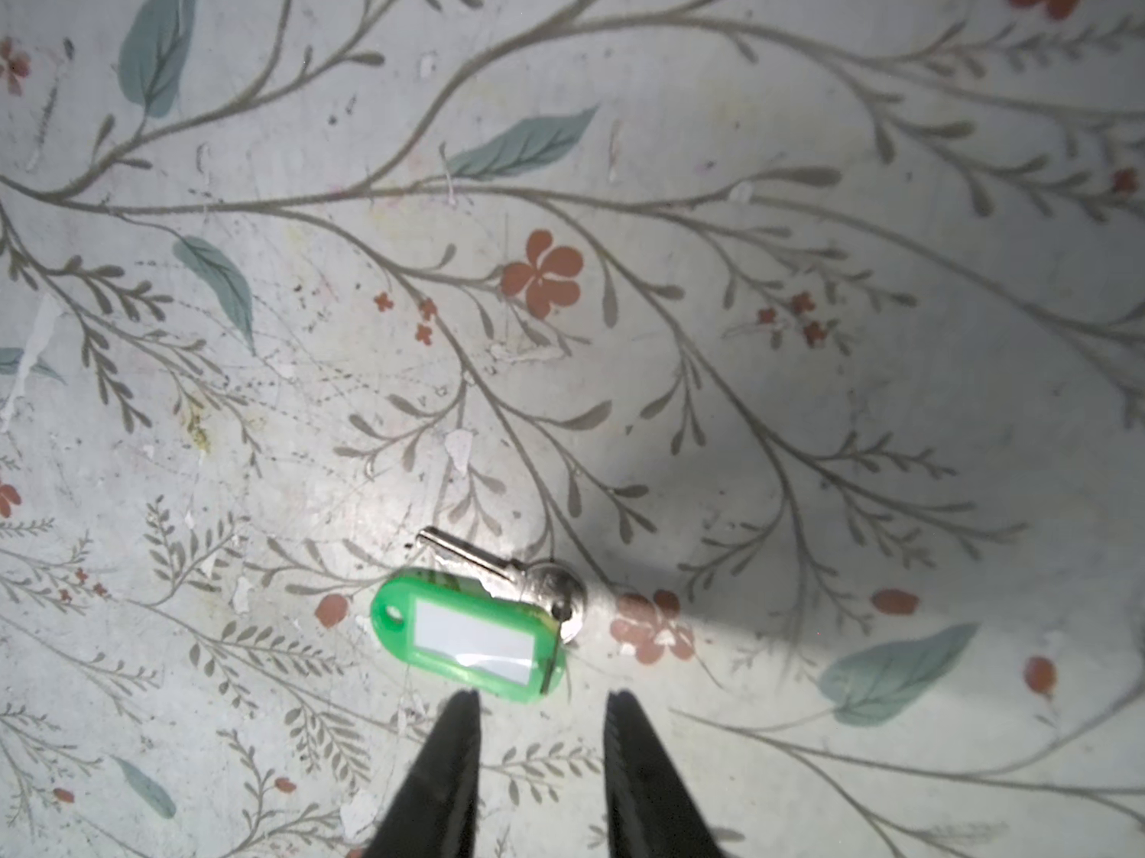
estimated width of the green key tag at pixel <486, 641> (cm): 2.3
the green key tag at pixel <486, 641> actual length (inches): 1.9
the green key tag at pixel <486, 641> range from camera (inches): 4.8
